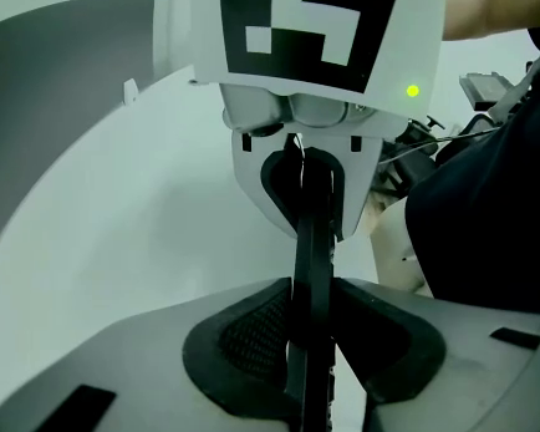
Work out how far the keyboard at <311, 247> is from the camera's viewpoint. Reply in plain English. Answer: 97 millimeters from the camera.
Which is the more distant of the point at <309, 235> and the point at <373, 209>? Reply in plain English. Answer: the point at <373, 209>
Quick one: depth of the point at <178, 74>? Reply in plain English. Answer: Somewhere near 533 millimeters.
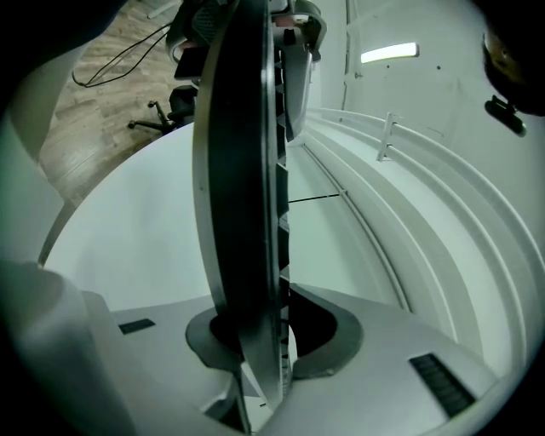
Work out how far the point at <182, 180> is from the camera's viewpoint. Reply in plain English. Answer: 386 millimeters from the camera.
Which is the more distant of the point at <388, 174> and the point at <391, 263>? Reply in plain English. Answer: the point at <388, 174>
Quick one: depth of the point at <360, 150>? Reply in plain English. Answer: Somewhere near 1306 millimeters.
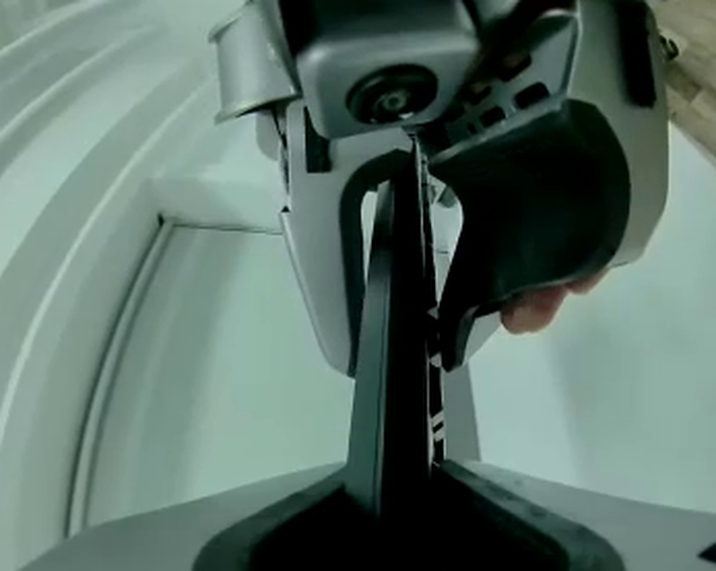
Work out how far the point at <174, 83> is from the camera's viewpoint. Reply in plain English. Answer: 1464 millimeters from the camera.
Which is the more distant of the point at <494, 339> and the point at <267, 423>? Reply in plain English. Answer: the point at <267, 423>
Quick one: depth of the point at <525, 462>? Reply in plain English. Answer: Somewhere near 426 millimeters.
